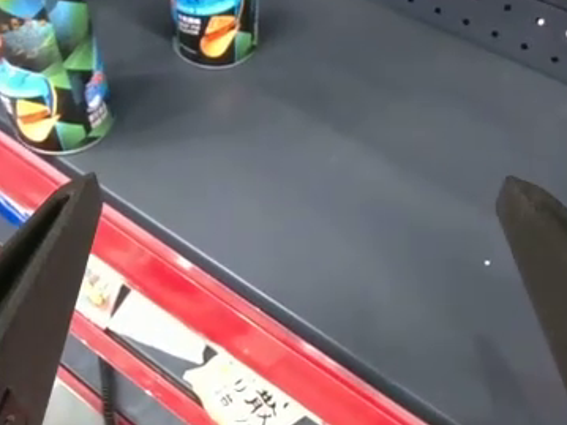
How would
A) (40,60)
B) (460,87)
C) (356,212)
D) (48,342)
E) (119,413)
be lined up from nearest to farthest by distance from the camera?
(48,342) < (40,60) < (356,212) < (460,87) < (119,413)

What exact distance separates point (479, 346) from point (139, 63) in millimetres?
299

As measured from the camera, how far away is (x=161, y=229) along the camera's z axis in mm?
305

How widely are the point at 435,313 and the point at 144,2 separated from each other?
1.104ft

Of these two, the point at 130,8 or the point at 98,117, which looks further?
the point at 130,8

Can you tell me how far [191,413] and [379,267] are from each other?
0.452 metres

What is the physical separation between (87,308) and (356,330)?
526 mm

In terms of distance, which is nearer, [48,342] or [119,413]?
[48,342]

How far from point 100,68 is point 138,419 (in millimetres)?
873

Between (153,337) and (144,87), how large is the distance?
402 mm

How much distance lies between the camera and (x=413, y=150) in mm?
357

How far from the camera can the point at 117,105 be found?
1.179 feet

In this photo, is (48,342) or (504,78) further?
(504,78)

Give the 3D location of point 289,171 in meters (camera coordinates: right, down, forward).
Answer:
(0.004, -0.026, 0.337)

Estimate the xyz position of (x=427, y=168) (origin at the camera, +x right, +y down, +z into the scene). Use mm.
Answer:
(95, -29, 349)

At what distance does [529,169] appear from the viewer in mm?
356

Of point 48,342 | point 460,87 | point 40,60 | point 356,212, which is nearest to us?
point 48,342

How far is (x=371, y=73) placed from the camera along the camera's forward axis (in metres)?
0.400

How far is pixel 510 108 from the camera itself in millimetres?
393

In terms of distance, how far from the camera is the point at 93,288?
2.309 ft

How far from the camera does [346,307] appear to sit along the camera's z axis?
285 mm

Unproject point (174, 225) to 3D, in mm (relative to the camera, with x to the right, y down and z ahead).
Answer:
(-64, 8, 307)

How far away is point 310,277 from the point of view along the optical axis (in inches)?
11.60
